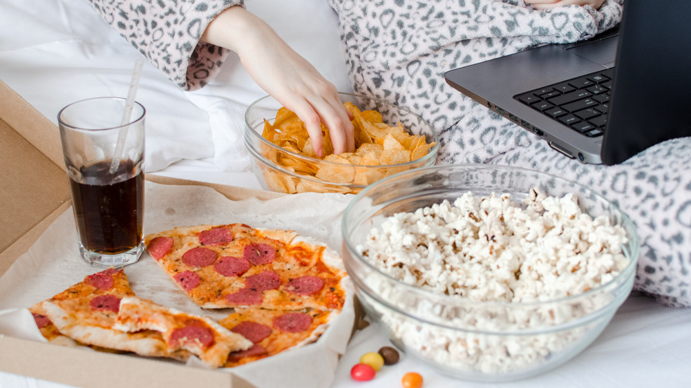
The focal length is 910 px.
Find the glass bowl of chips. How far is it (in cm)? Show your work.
Position in the image: (334, 171)
Edges: (249, 150), (438, 142)
Size in the image = sqrt((438 - 249)**2 + (150 - 142)**2) = 189 px
Real size ~ 20.4 cm
Distance = focal length * real size / size in the image = 910 * 20.4 / 189 = 98.2 cm
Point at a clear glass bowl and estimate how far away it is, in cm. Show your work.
Position in the image: (470, 319)
Edges: (343, 233), (604, 326)
Size in the image = sqrt((604 - 343)**2 + (326 - 233)**2) = 277 px
Real size ~ 21.2 cm
Distance = focal length * real size / size in the image = 910 * 21.2 / 277 = 69.6 cm
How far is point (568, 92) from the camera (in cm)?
90.7
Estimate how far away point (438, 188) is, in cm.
85.5
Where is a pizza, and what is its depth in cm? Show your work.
Position in the image: (215, 279)
Edges: (35, 320), (347, 279)
Size in the image = sqrt((347 - 35)**2 + (320 - 279)**2) = 315 px
Real size ~ 26.7 cm
Distance = focal length * real size / size in the image = 910 * 26.7 / 315 = 77.1 cm
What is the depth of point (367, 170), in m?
0.916
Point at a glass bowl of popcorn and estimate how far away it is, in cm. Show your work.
Position in the image: (488, 266)
Edges: (343, 251), (631, 282)
Size in the image = sqrt((631 - 343)**2 + (282 - 251)**2) = 290 px
Real size ~ 23.3 cm
Distance = focal length * real size / size in the image = 910 * 23.3 / 290 = 73.1 cm
